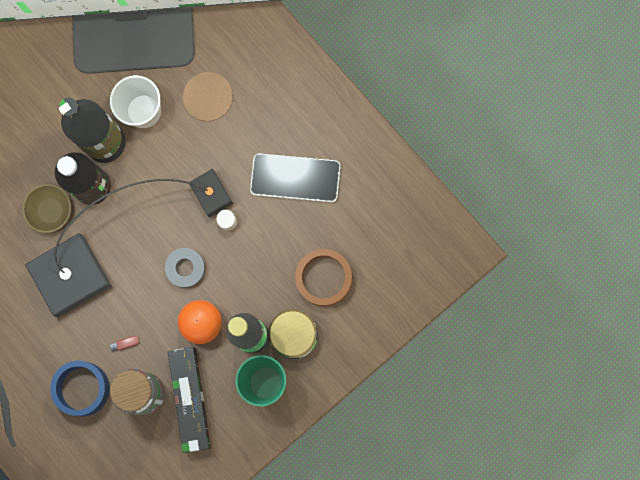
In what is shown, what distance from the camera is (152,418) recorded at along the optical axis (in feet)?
9.158

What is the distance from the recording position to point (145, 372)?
2701mm

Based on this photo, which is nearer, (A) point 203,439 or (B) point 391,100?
(A) point 203,439

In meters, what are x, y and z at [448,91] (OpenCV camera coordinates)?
(0.299, -0.345, 3.691)

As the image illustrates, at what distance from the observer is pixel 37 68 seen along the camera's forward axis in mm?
2888

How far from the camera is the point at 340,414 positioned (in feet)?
11.837

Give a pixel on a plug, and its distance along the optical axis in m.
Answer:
[125, 343], 2.803 m

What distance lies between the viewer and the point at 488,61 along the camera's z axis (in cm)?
369.4

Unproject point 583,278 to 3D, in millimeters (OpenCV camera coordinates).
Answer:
(600, 88, 3614)

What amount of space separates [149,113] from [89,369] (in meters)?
0.473

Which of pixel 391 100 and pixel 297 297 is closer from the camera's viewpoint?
pixel 297 297

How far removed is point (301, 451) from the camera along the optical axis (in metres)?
3.602

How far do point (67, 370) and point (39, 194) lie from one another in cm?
32.3

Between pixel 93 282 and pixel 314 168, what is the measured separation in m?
0.439

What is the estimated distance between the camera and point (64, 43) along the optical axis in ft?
9.485

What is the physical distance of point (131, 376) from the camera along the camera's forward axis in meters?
2.666

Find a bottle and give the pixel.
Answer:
[92,129]

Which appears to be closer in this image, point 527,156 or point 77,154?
point 77,154

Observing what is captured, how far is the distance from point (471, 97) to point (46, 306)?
128.1 centimetres
